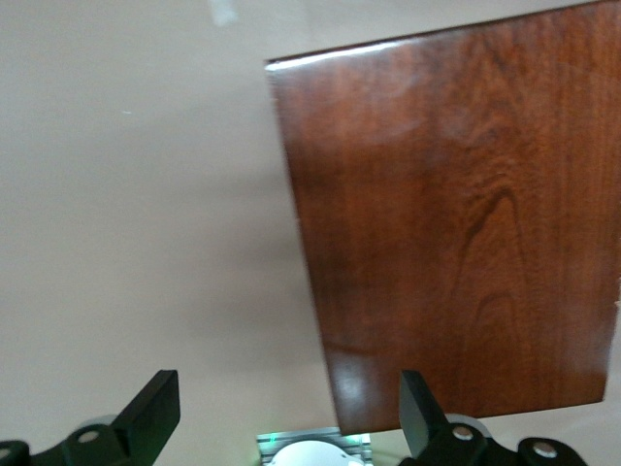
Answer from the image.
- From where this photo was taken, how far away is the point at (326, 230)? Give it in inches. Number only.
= 11.3
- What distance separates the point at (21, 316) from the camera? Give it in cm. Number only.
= 55.5
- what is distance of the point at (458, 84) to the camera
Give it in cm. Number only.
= 25.0
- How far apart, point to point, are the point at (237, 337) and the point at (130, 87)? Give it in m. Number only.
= 0.367
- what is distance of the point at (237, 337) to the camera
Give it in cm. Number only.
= 57.0
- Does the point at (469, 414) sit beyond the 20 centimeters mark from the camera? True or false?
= True.
